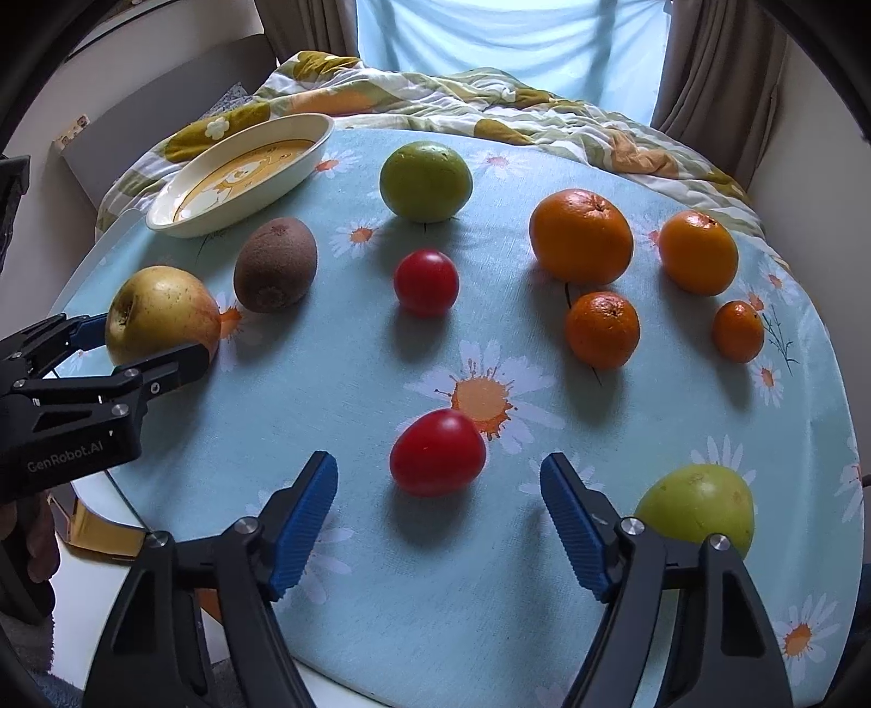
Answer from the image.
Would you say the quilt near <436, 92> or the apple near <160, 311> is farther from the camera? the quilt
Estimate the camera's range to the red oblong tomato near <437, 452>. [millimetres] 110 millimetres
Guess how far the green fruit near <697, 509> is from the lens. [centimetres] 8 centimetres
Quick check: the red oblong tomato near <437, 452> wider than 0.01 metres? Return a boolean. true
